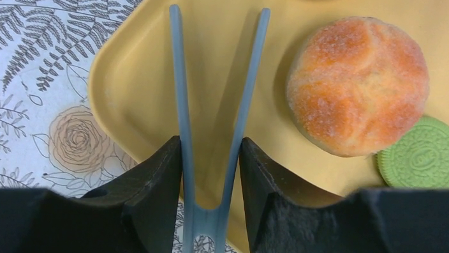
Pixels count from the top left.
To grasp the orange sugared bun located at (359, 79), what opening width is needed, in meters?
0.063 meters
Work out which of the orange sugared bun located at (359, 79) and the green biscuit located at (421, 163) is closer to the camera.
the orange sugared bun
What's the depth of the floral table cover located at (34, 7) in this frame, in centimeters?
16.2 centimeters
